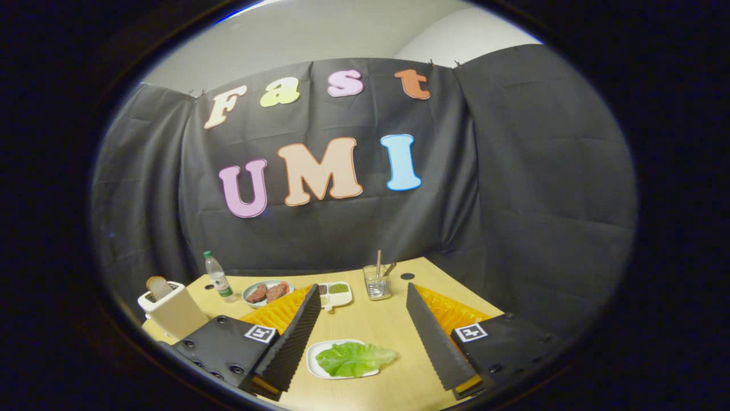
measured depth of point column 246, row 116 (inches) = 29
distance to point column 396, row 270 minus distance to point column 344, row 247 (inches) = -6
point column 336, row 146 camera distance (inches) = 32
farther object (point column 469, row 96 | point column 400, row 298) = point column 469, row 96
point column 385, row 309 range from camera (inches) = 19
